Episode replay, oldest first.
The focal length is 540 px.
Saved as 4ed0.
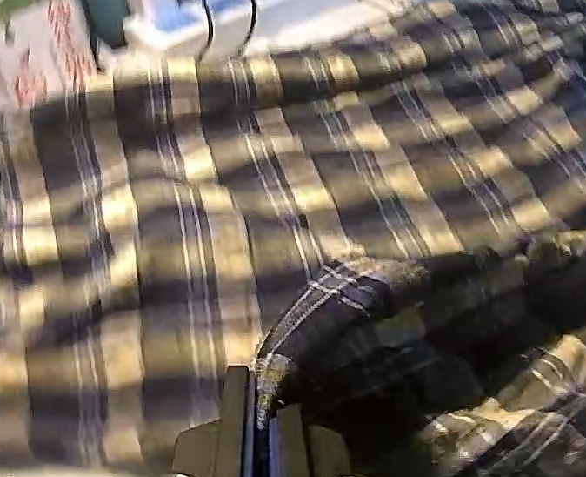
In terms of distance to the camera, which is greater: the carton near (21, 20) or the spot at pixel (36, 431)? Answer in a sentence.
The carton near (21, 20) lies farther out.
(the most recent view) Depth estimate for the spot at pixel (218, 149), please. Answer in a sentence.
Its depth is about 26.0 cm.
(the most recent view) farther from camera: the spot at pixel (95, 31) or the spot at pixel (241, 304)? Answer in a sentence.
The spot at pixel (95, 31) is the more distant one.
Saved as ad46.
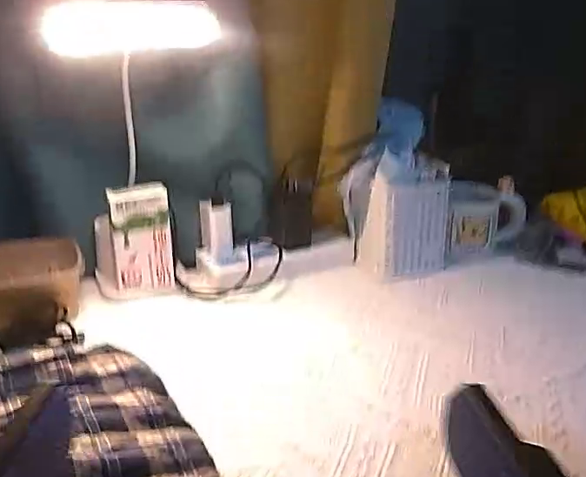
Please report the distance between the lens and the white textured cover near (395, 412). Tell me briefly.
Estimated at 37.4 cm.
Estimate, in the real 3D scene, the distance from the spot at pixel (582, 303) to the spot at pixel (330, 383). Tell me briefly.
Close to 29.9 cm.
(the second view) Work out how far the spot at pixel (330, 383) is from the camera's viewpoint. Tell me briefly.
About 42.5 cm from the camera.
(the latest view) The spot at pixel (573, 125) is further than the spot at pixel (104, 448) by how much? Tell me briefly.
Close to 64.2 cm.
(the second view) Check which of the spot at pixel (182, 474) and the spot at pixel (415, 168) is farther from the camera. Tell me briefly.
Probably the spot at pixel (415, 168).
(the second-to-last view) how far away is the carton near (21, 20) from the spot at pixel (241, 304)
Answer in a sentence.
I'd say 26.6 cm.
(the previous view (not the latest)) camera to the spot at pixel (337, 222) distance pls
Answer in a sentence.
It's 21.5 cm away.
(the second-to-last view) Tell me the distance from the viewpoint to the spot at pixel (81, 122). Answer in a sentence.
It's about 26.4 cm away.
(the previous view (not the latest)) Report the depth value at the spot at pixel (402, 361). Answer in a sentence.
I'd estimate 14.2 cm.
